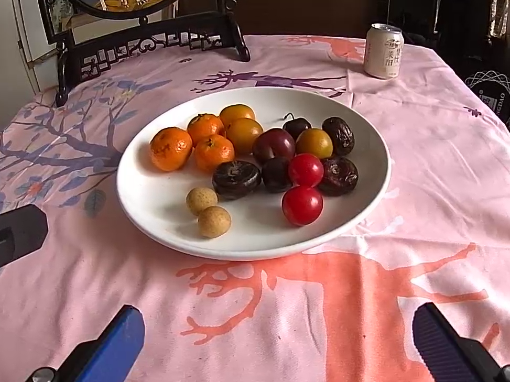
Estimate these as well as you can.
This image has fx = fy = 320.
Query: Estimate depth: the small tan fruit located at 213,221.
Result: 23.6 centimetres
Query: How far apart, point to point, are the white plate located at 152,198 and the drink can located at 385,42?
Result: 42.6 centimetres
Query: What is the true 3D distance from the red tomato located at 301,203 to the small tan fruit located at 213,221?
Result: 6.7 centimetres
Query: Which sits closer to the camera, the drink can located at 385,42 or the red tomato located at 301,203, in this frame?
Result: the red tomato
Query: How wide does the red tomato located at 301,203 measure?
Result: 3.2 centimetres
